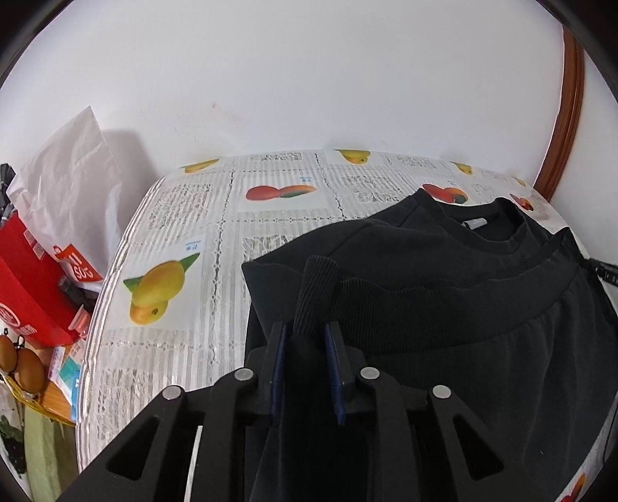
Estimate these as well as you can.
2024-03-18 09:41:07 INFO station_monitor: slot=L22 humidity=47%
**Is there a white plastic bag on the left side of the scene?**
Yes, there is.

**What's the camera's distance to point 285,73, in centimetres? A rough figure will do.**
around 26 cm

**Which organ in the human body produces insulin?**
The pancreas produces insulin.

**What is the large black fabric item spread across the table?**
It is a black garment that resembles a sweatshirt.

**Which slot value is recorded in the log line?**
The recorded slot value is L22.

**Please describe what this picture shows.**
The picture shows dark gripper jaws at a black garment lying on a table covered with a fruit-print cloth, with a white plastic bag and a red bag to the left.

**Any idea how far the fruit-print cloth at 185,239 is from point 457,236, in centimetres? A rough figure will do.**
around 27 cm

